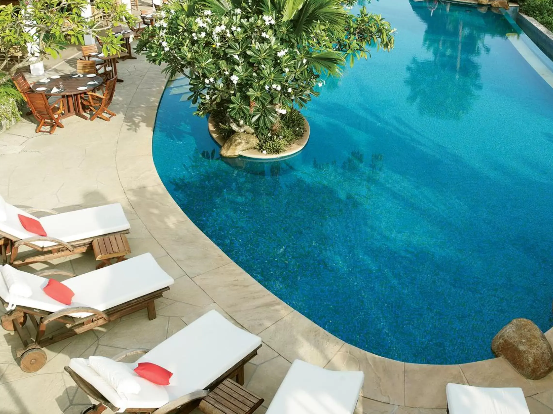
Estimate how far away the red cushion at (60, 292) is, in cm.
536.7
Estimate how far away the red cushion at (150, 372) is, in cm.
454.7
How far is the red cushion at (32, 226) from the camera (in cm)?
632.4
